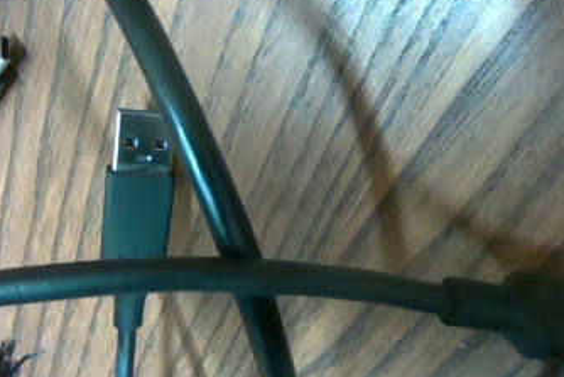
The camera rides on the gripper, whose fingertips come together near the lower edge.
Operator: How far apart are the fingertips and the USB plug at pixel column 141, row 149, in centimetres?
Robot: around 5.4cm
